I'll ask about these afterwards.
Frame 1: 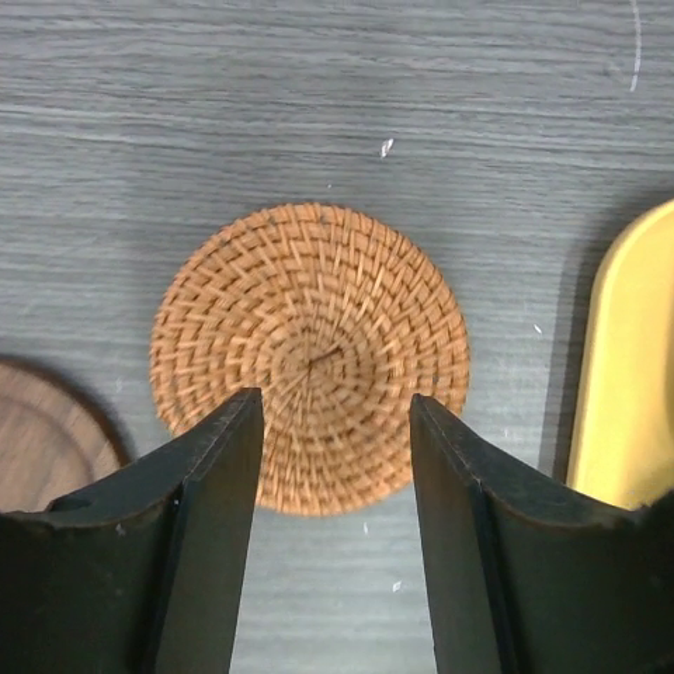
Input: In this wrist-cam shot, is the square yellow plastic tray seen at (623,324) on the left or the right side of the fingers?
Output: Right.
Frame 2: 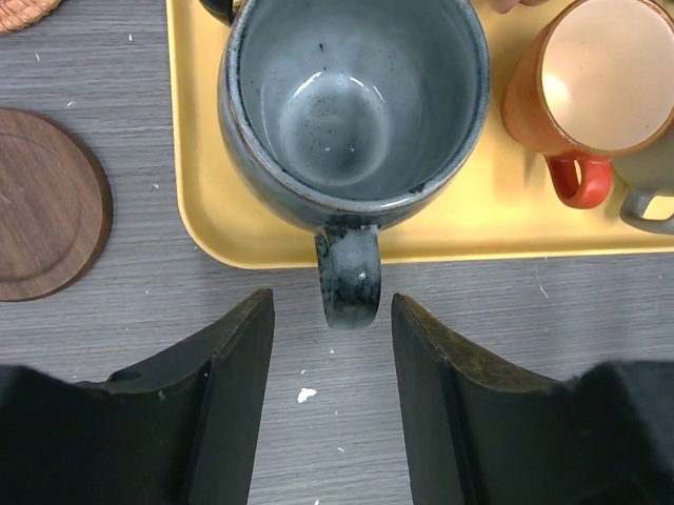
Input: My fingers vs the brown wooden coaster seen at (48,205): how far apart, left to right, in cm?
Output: Left 13.4 centimetres.
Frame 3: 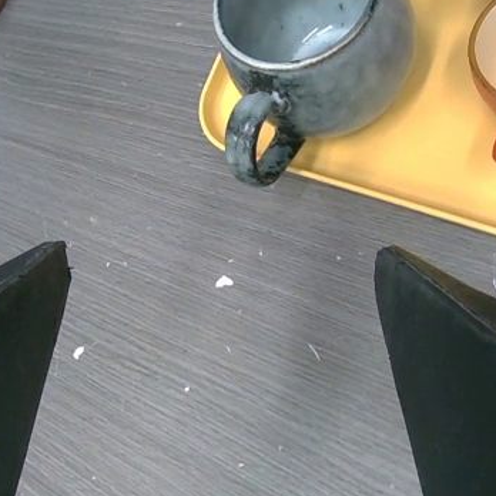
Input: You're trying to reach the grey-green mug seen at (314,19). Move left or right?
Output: Right.
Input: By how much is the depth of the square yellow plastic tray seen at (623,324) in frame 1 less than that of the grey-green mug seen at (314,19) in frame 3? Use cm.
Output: 15.2 centimetres.
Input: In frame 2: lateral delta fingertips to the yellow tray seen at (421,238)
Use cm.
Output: Right 4.6 centimetres.
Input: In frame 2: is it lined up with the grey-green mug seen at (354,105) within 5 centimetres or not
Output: Yes.
